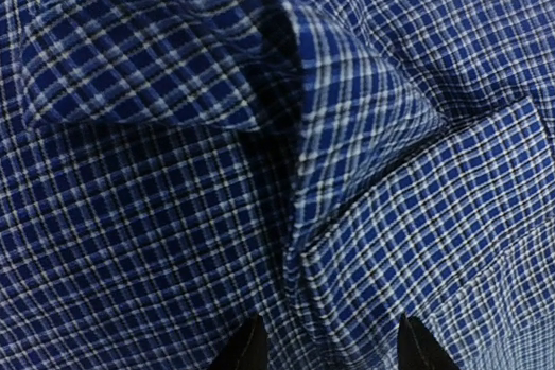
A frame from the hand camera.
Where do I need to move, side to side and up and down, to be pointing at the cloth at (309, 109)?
About 0.2 inches to the left and 2.6 inches up.
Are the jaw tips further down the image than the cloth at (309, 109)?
Yes.
